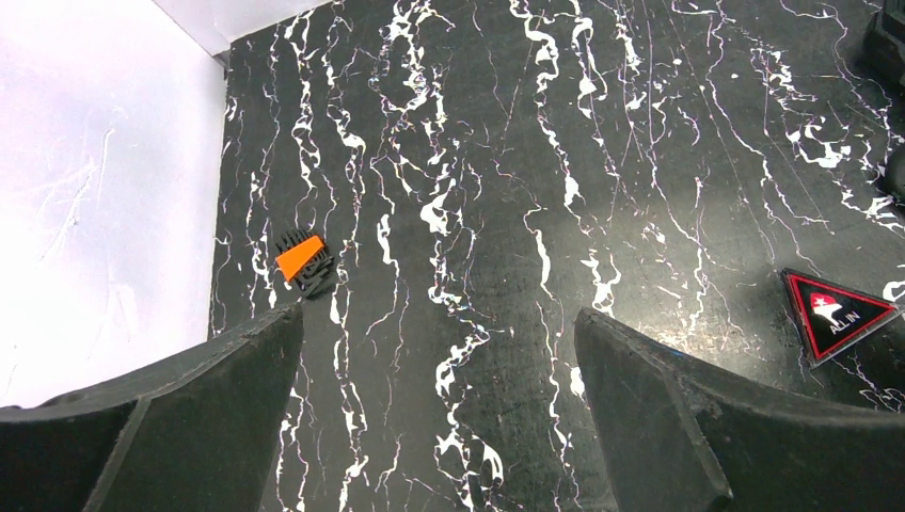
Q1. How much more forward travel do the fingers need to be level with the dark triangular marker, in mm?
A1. 86 mm

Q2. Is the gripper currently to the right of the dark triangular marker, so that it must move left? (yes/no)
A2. no

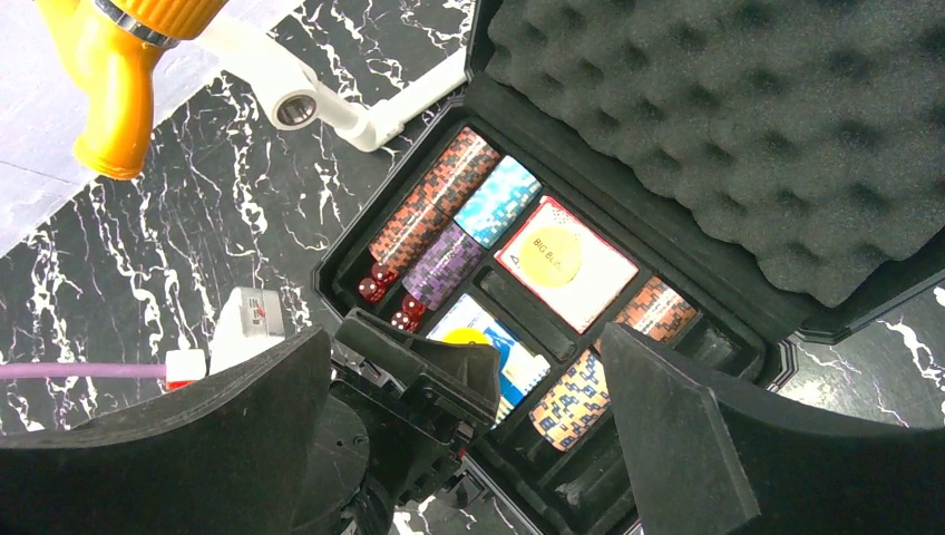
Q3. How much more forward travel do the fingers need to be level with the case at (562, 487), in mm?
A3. 30 mm

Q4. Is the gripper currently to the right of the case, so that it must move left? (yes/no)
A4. no

